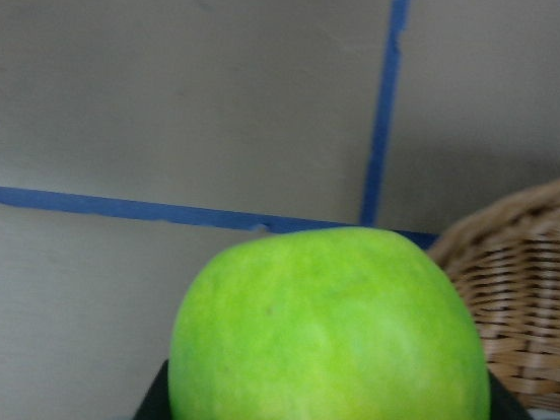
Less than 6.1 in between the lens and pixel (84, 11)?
No

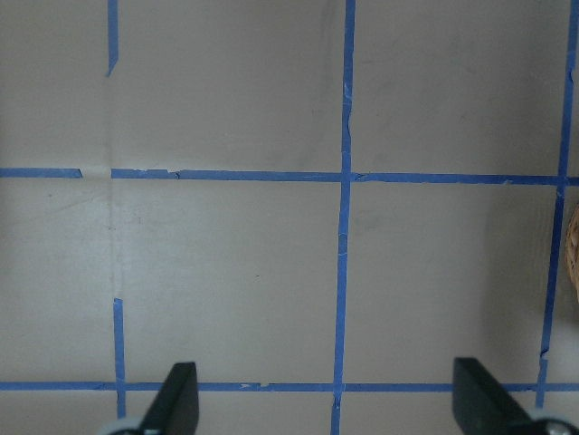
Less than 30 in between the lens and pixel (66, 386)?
Yes

